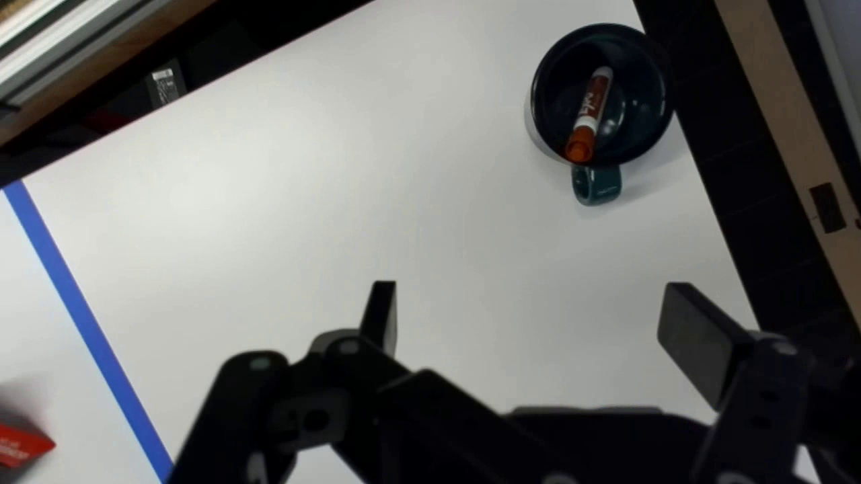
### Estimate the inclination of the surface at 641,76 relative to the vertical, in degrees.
3 degrees.

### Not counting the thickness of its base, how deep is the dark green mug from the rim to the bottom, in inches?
3.3 inches.

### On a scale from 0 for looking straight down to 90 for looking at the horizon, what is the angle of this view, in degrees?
10 degrees.

